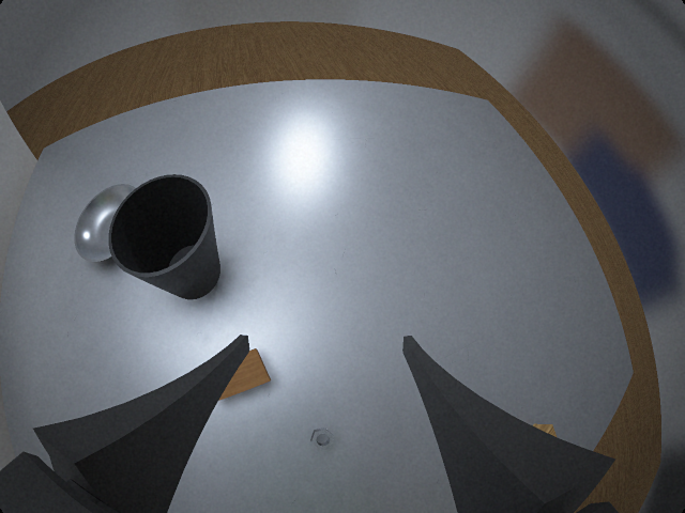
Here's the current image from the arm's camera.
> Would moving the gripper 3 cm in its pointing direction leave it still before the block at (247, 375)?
Yep
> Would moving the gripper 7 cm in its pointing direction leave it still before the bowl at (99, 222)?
Yep
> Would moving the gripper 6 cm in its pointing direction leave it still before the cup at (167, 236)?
Yep
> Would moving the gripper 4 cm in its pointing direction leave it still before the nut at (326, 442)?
Yep
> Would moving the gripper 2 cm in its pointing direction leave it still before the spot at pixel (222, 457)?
Yep
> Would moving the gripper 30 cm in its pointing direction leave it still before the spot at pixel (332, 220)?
Nope
